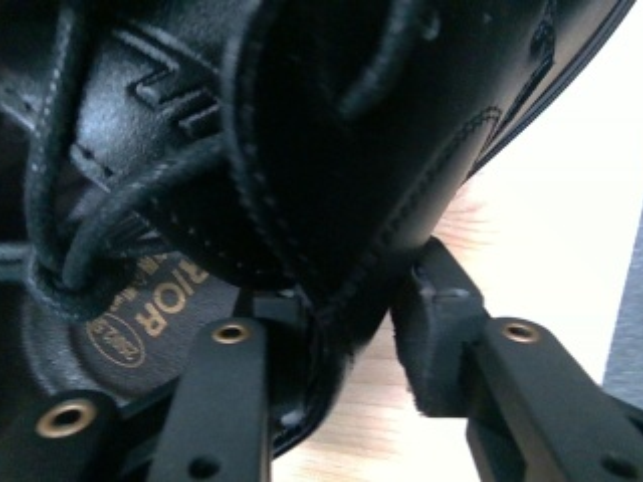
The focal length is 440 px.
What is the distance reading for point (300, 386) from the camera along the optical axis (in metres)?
0.079

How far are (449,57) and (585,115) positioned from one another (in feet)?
0.273

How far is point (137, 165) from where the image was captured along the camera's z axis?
66 mm

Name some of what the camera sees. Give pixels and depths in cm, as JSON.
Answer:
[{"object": "shoe", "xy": [193, 151], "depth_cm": 6.5}]

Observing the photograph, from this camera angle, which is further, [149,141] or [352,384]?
[352,384]

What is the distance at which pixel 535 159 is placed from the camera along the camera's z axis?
0.441ft

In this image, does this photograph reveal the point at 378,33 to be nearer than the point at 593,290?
Yes

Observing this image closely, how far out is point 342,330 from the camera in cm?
8.5

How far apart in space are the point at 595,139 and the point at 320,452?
0.145m

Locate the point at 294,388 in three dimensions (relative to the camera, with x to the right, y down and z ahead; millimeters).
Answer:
(-5, 27, 79)

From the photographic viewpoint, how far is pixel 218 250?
0.242 ft

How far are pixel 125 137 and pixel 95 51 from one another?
0.041 feet

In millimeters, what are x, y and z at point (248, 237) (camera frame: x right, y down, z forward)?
(-13, -1, 75)

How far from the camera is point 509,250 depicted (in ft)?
0.462

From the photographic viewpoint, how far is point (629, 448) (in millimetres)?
51

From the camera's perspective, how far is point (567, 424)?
5.4 centimetres

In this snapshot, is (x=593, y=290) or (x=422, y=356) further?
(x=593, y=290)

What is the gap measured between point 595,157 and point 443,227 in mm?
49
